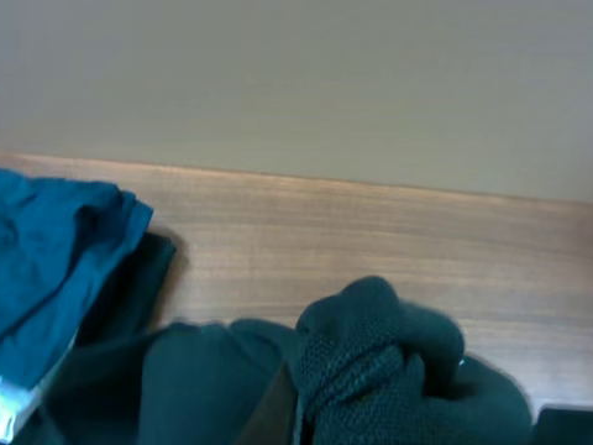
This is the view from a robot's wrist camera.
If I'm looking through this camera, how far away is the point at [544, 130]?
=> 55.3cm
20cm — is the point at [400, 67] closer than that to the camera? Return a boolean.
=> false
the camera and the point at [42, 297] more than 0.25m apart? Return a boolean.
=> true
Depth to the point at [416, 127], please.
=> 55.4cm
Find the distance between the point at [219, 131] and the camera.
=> 56.2cm
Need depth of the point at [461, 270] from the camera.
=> 57.8cm
